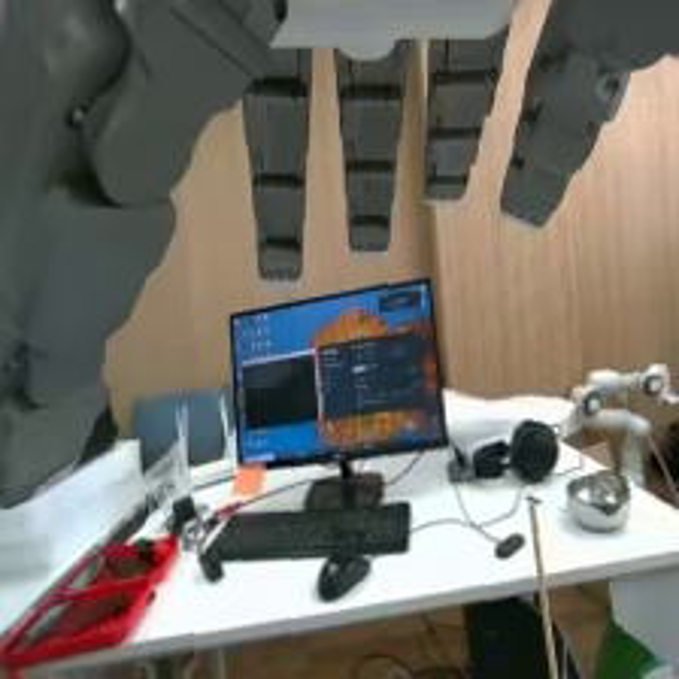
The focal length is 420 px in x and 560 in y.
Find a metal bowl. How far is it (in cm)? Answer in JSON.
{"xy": [598, 501], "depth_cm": 76.8}
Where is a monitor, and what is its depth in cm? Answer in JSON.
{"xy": [347, 377], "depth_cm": 107.4}
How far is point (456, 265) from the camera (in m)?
2.599
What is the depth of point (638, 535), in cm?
73.7
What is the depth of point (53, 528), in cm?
98.2
